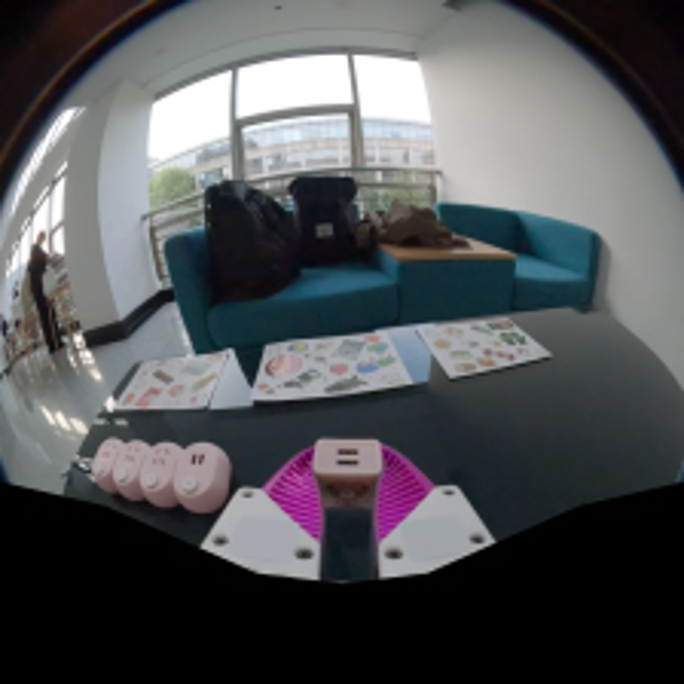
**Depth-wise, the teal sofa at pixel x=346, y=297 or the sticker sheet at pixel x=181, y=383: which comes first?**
sticker sheet

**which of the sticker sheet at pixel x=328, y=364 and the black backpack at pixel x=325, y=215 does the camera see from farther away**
black backpack

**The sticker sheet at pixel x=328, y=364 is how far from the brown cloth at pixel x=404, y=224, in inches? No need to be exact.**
25

